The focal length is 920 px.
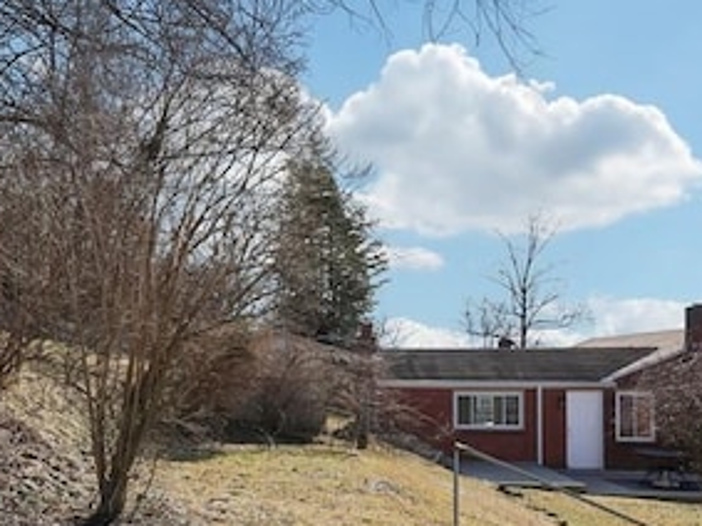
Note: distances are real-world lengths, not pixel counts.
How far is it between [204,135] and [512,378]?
21.9 meters

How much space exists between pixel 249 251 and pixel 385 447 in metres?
12.4

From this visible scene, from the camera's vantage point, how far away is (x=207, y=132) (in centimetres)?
811

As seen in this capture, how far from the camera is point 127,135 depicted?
25.9ft

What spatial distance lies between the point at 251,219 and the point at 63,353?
224 cm

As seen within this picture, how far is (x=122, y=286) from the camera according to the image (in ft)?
22.8

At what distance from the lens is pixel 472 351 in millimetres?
31201

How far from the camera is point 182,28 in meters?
6.14

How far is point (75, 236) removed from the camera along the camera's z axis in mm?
7682

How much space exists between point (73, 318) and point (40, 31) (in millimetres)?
2365

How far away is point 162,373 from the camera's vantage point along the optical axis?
699 cm

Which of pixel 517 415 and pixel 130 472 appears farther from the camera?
pixel 517 415

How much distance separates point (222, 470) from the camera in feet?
39.9

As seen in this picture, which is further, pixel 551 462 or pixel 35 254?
pixel 551 462

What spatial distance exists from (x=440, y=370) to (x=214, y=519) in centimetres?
2120

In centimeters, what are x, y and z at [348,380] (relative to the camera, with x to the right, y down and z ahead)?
(-8, 253, 1989)

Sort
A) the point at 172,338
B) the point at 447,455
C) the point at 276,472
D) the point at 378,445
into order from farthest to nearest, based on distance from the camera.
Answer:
1. the point at 447,455
2. the point at 378,445
3. the point at 276,472
4. the point at 172,338

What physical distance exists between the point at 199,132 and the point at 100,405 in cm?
258

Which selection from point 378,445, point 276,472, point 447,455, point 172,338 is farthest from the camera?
point 447,455

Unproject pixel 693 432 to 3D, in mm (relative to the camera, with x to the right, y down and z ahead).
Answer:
(6680, 3432, 19405)

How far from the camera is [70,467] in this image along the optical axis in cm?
862

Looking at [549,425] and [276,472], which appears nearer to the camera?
[276,472]

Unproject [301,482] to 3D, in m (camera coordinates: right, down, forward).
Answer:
(-0.65, 2.87, 11.94)
